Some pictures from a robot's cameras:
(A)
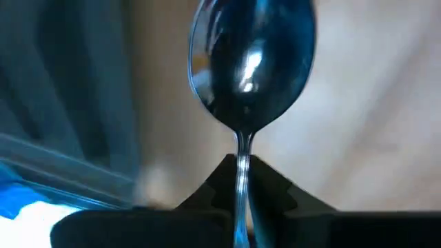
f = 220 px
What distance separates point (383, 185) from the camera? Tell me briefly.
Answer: Somewhere near 200 millimeters.
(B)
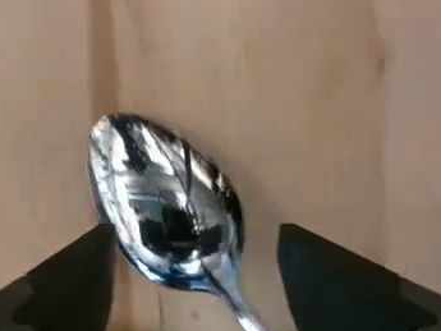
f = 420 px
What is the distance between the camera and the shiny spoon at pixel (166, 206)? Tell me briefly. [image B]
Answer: Estimated at 126 millimeters.
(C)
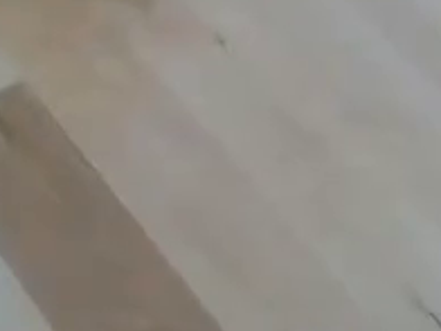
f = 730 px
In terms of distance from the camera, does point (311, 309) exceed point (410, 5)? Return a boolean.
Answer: false
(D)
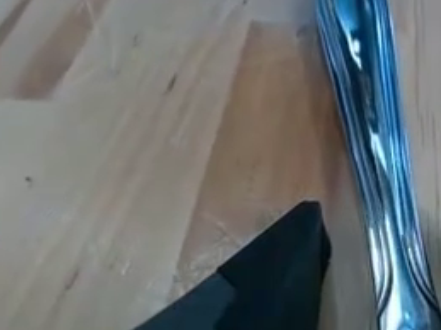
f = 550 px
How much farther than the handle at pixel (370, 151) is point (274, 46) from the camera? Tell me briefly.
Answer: 27 millimeters, approximately.
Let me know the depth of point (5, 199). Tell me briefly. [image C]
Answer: 232 millimeters or so.
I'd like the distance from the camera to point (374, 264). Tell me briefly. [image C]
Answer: Somewhere near 252 millimeters.
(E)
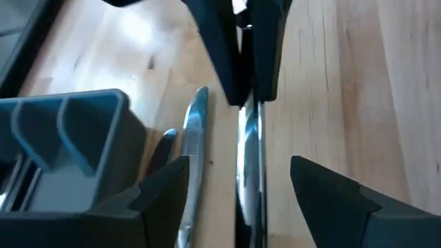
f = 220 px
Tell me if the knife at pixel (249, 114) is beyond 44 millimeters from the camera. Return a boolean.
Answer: true
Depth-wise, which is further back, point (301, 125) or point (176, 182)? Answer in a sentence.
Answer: Point (301, 125) sits farther back.
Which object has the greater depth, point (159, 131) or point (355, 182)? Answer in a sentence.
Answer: Point (159, 131), it's more distant.
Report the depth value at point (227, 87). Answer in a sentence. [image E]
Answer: The camera is 97 millimeters from point (227, 87).
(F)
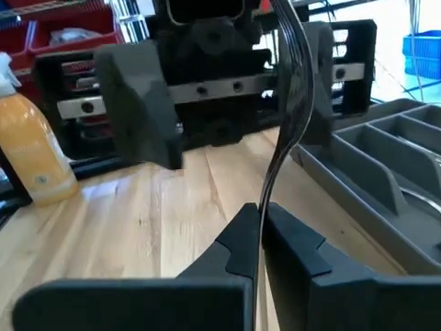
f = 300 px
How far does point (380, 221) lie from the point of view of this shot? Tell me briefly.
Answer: Around 268 millimeters.
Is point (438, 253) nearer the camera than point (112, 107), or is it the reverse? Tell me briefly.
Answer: Going with point (112, 107).
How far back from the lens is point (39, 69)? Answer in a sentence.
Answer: The camera is 150 millimeters from point (39, 69).
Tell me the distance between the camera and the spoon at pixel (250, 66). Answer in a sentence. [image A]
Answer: I'd say 98 millimeters.
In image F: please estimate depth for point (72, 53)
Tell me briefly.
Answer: About 146 millimeters from the camera.
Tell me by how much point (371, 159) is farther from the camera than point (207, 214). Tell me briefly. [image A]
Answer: By about 147 millimeters.
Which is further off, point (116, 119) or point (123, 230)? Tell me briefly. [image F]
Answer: Farther: point (123, 230)
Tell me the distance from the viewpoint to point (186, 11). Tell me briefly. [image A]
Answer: Somewhere near 135 millimeters.
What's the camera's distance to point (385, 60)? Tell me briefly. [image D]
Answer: Estimated at 109 millimeters.
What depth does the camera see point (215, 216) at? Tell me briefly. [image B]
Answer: Estimated at 131 millimeters.
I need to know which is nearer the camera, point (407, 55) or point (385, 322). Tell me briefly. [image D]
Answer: Point (385, 322), by the look of it.
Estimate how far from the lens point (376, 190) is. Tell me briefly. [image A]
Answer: Around 207 millimeters.
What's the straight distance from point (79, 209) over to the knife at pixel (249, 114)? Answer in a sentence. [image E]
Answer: I'd say 179 millimeters.
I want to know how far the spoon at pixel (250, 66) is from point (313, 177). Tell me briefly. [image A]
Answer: About 160 millimeters, straight-line.
